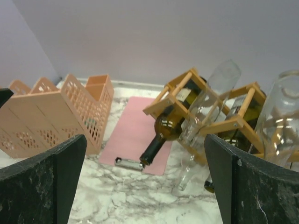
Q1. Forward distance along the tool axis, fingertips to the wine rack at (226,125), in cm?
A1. 16.2 cm

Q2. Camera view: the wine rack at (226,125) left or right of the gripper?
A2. Right

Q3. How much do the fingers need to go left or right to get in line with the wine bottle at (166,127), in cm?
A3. Right 3.8 cm

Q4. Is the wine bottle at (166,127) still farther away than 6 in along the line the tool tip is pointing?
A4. Yes

